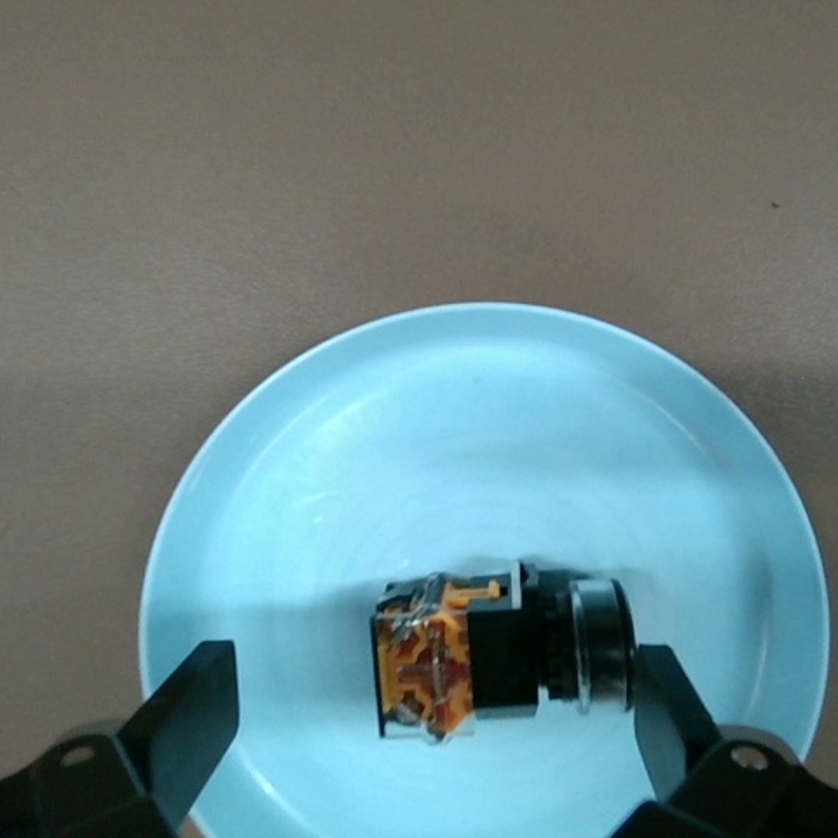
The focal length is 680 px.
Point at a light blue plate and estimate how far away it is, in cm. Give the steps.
Location: (451, 437)
Edges: (149, 570), (821, 570)
Size in the image = 821 - 149 = 672 px
Physical size ≈ 18.0 cm
Distance = focal length × physical size / size in the image = 680 × 18.0 / 672 = 18.2 cm
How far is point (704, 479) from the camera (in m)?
0.188
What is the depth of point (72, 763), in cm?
10.2
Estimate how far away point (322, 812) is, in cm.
19.8
